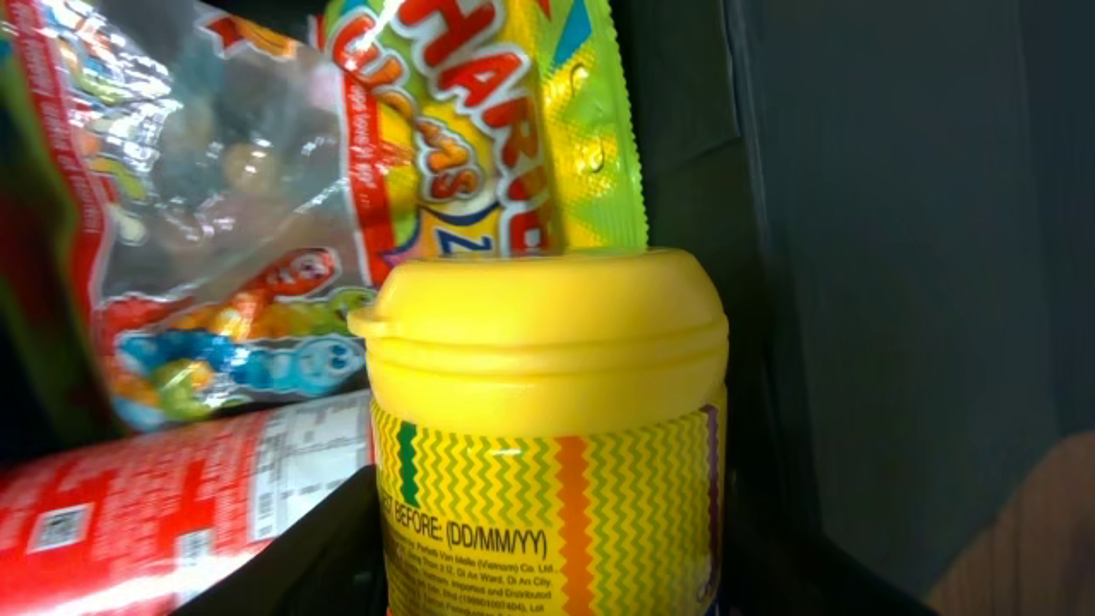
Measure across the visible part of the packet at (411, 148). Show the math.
True size ≈ 14.9 cm
Edge pixels: (48, 221), (625, 106)
Size in pixels = √((625 − 48)² + (221 − 106)²) = 588 px
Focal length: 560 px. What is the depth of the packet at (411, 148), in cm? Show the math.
Depth = focal length × true size / size in pixels = 560 × 14.9 / 588 = 14.2 cm
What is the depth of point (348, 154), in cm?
13.1
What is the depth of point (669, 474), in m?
0.071
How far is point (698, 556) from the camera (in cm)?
7.7
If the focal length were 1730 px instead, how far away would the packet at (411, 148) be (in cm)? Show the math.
Depth = focal length × true size / size in pixels = 1730 × 14.9 / 588 = 43.8 cm
